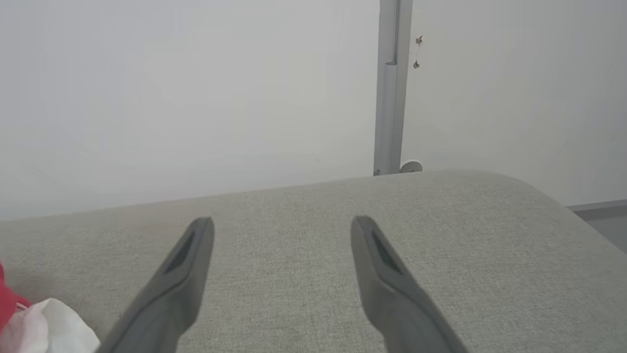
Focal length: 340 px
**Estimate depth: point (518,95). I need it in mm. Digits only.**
647

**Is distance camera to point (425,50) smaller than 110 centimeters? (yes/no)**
Yes.

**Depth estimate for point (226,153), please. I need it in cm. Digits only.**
56.2

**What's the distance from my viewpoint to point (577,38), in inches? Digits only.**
24.3

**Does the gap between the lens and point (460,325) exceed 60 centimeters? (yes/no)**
No.

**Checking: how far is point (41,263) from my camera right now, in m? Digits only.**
0.305

